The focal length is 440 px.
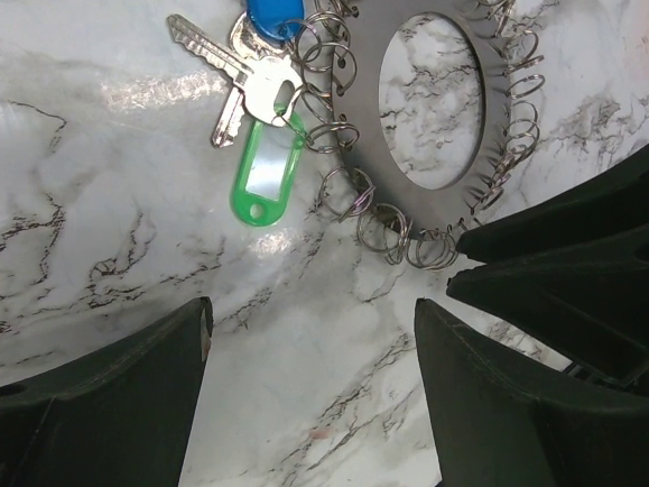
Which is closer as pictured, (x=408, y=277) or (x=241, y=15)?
(x=241, y=15)

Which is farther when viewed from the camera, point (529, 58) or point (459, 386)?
point (529, 58)

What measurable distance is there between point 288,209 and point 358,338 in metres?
0.078

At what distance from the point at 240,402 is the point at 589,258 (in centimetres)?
14.9

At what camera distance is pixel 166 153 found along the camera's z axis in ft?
0.502

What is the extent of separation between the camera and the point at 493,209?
0.900 ft

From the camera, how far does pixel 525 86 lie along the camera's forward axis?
27.6 cm

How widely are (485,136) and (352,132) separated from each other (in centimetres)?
10.2

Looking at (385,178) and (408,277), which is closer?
(385,178)

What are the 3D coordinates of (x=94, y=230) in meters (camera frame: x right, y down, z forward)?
(-0.075, -0.004, 0.143)

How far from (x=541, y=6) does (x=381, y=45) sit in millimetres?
146

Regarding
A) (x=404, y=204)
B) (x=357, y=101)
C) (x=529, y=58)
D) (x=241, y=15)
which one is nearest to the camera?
(x=241, y=15)

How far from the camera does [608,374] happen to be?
177mm

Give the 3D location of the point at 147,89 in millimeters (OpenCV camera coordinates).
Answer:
(-59, -51, 147)

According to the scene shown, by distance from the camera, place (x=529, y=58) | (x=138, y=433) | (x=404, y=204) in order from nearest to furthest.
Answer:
(x=138, y=433) < (x=404, y=204) < (x=529, y=58)

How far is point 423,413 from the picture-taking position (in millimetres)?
261

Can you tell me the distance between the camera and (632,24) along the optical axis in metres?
0.355

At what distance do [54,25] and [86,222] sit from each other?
0.058 metres

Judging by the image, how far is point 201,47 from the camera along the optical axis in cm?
15.4

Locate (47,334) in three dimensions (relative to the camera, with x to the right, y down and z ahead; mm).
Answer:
(-88, 29, 139)

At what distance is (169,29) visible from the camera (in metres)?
0.148

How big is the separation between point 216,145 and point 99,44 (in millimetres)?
47

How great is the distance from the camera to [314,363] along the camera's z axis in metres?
0.205
